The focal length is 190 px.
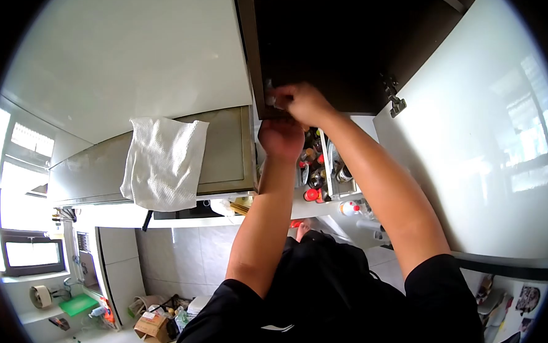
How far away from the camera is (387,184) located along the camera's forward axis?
273 millimetres

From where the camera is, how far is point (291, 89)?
348 mm

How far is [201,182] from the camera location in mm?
313

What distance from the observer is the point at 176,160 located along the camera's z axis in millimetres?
315

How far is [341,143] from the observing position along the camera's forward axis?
0.326 m

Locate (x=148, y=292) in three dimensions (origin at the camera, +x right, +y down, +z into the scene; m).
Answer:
(-1.370, 1.270, 1.385)

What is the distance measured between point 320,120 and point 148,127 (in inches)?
13.26

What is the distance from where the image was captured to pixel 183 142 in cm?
31.4

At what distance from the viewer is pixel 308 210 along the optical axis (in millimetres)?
1044

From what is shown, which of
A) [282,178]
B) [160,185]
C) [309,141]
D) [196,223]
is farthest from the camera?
[196,223]

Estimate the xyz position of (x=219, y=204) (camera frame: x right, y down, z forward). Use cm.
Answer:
(-29.2, 17.4, 98.4)

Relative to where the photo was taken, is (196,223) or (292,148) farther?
(196,223)

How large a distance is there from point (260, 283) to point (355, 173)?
0.876 ft

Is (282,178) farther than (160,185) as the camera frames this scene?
Yes

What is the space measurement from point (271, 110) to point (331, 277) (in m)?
0.367

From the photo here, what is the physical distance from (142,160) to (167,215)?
38.53 inches

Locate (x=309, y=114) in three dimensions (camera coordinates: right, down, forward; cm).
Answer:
(6.5, -10.6, 33.9)

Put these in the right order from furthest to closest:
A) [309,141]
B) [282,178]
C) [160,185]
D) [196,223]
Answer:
1. [196,223]
2. [309,141]
3. [282,178]
4. [160,185]

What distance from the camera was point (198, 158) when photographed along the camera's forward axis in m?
0.319

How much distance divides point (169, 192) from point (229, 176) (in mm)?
116

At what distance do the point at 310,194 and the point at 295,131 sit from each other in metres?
0.605

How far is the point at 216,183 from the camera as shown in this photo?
31.3 cm
